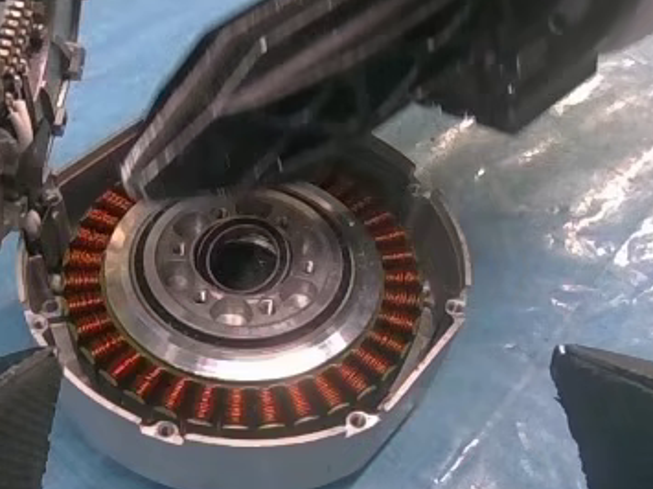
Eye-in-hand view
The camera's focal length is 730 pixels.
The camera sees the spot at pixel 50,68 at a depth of 0.153 meters.
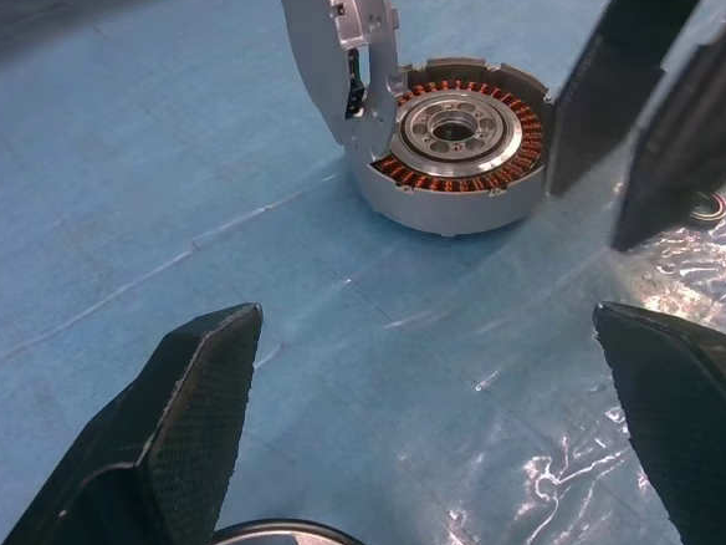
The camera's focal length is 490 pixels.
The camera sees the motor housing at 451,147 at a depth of 0.202 meters.
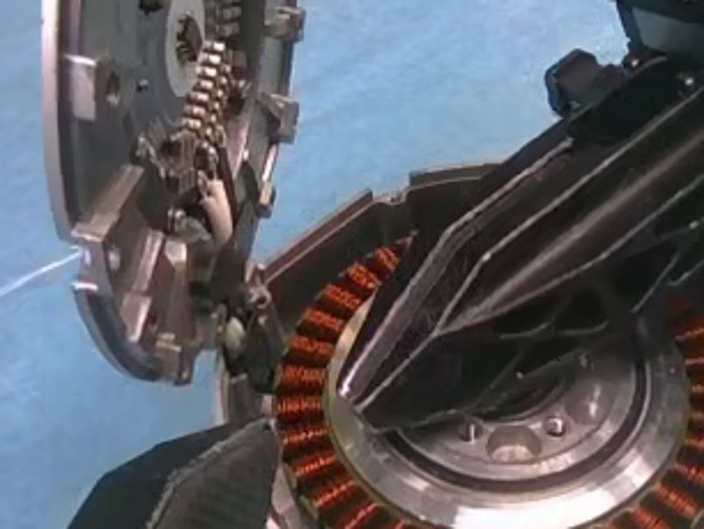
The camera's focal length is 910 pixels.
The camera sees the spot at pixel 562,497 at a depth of 0.132 meters.
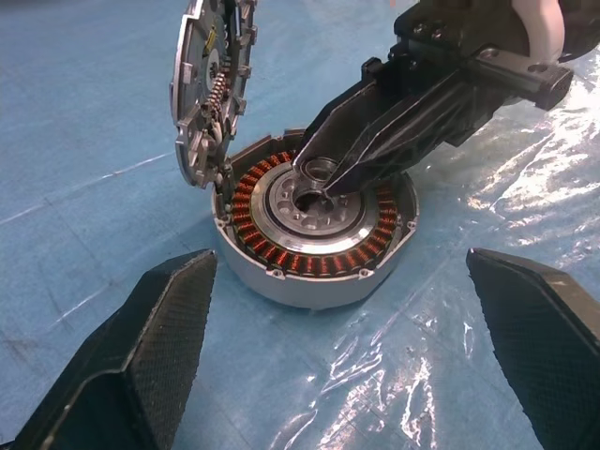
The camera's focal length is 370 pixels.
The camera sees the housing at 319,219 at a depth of 0.165 meters.
